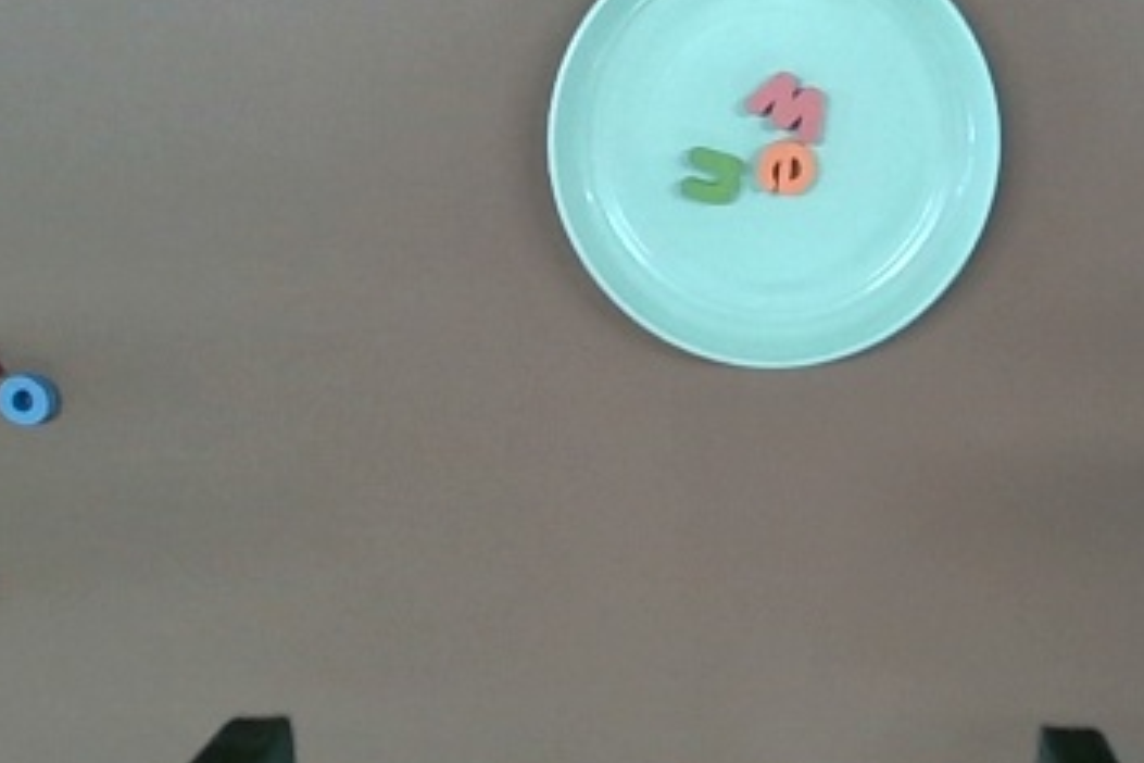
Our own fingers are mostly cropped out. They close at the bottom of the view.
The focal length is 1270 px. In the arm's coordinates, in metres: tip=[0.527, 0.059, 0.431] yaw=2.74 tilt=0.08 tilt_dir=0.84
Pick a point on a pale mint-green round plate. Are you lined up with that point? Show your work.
Pale mint-green round plate: at (764, 275)
Where the gripper would land: (753, 245)
Error right in the picture ~ 0.005 m
Error up in the picture ~ -0.014 m
Picture right, in the arm's axes = (cos(yaw), sin(yaw)) = (cos(2.74), sin(2.74)) = (-0.920, 0.391)
Picture up, in the arm's axes = (-sin(yaw), cos(yaw)) = (-0.391, -0.920)
Move = error right * picture right + error up * picture up = 0.005 * (-0.920, 0.391) + (-0.014) * (-0.391, -0.920) = (0.001, 0.015) m
Target = tip + move = (0.527, 0.059) + (0.001, 0.015) = (0.528, 0.074) m
Length of the move = sqrt(0.001**2 + 0.015**2) = 0.015 m
Lined up (within 0.02 m)? 0.015 < 0.02, so yes
